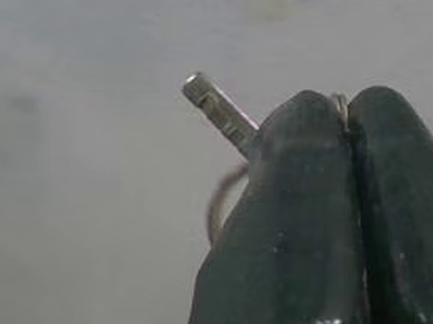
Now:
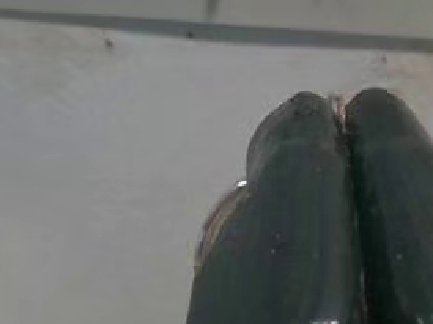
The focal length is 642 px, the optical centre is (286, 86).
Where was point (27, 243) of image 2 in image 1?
[236, 160]
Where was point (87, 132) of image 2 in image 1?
[300, 62]
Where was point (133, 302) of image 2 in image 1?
hidden
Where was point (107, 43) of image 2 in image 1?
out of view
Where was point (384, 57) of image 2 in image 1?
out of view
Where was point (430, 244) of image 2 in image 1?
on the gripper
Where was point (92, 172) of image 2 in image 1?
hidden
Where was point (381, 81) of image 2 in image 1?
out of view
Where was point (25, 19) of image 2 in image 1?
out of view
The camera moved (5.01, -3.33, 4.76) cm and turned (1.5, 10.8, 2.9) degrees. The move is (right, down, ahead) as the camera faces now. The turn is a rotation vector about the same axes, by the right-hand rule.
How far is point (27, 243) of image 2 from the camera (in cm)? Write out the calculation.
In image 1: (236, 160)
Lens distortion: small
With the camera's turn undone = (236, 160) rotated by (-1.5, -10.8, -2.9) degrees = (115, 186)
Shift in x = 115 - 27 = 88 px
Pixels from centre = 115 - 286 = -171 px
Depth = (focal length * move right - pixels from centre * move ahead) / shift = (642 * 5.01 - (-171) * 4.76) / 88 = (3216.42 - (-813.96)) / 88 = 4030.38 / 88 = 45.8 cm
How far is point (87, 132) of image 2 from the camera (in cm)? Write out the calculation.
In image 1: (300, 62)
Lens distortion: small
With the camera's turn undone = (300, 62) rotated by (-1.5, -10.8, -2.9) degrees = (177, 81)
Shift in x = 177 - 87 = 90 px
Pixels from centre = 177 - 286 = -109 px
Depth = (focal length * move right - pixels from centre * move ahead) / shift = (642 * 5.01 - (-109) * 4.76) / 90 = (3216.42 - (-518.84)) / 90 = 3735.26 / 90 = 41.5 cm
